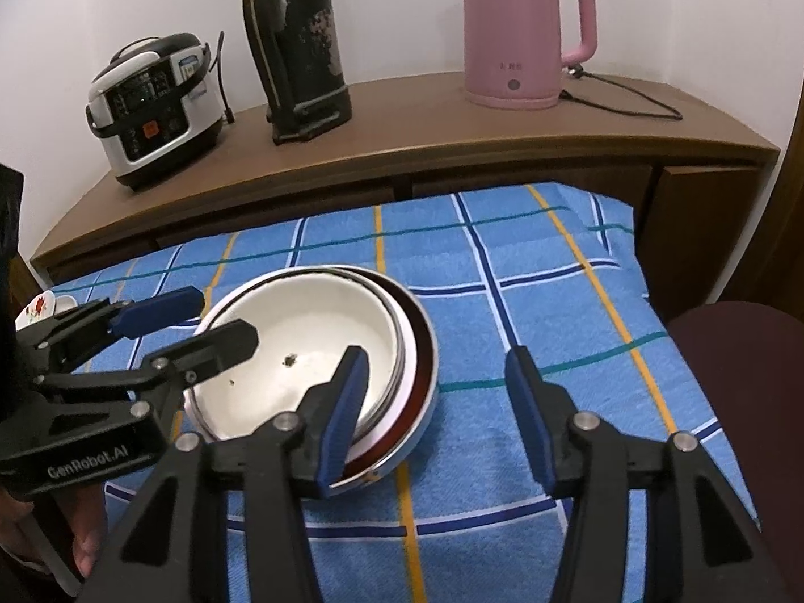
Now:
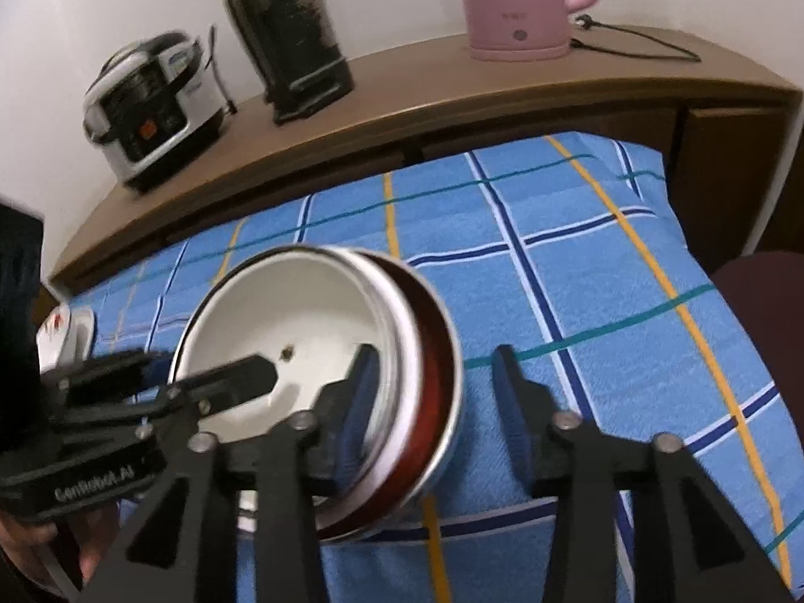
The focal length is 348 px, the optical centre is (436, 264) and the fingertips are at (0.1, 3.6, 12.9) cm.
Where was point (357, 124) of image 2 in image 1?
[355, 156]
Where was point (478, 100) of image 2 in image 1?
[469, 146]
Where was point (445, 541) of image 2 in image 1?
[420, 539]
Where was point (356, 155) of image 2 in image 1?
[350, 185]
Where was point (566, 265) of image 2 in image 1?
[535, 308]
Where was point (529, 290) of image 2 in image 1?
[501, 327]
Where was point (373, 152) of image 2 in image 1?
[366, 184]
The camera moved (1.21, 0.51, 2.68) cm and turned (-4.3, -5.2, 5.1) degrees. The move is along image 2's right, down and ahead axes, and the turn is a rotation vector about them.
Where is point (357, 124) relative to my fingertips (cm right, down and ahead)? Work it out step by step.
Same point in image 1: (355, 156)
Lens distortion: small
Without the rotation = (355, 156) rotated by (4.3, 5.2, -5.1) degrees = (376, 135)
Parallax in x = 376 - 357 = 19 px
Pixels from centre = 376 - 436 = -60 px
Depth = (focal length × move right - pixels from centre × move ahead) / parallax = (348 × 1.21 - (-60) × 2.68) / 19 = (421.08 - (-160.8)) / 19 = 581.88 / 19 = 30.6 cm
Right of the camera ≈ -7.5 cm
Down from the camera ≈ -13.4 cm
Offset = (right, down, depth) - fingertips = (-7.5, -13.4, 30.6) - (0.1, 3.6, 12.9) = (-7.6, -17.0, 17.7) cm
Between the fingers? no
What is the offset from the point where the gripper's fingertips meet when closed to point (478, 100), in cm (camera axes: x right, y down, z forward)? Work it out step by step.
Same point in image 1: (469, 146)
Lens distortion: too large to triangulate
Depth by eye ≈ 30.4 cm
Right of the camera ≈ 4.0 cm
Down from the camera ≈ -15.7 cm
Offset = (right, down, depth) - fingertips = (4.0, -15.7, 30.4) - (0.1, 3.6, 12.9) = (3.9, -19.3, 17.5) cm
Between the fingers? no
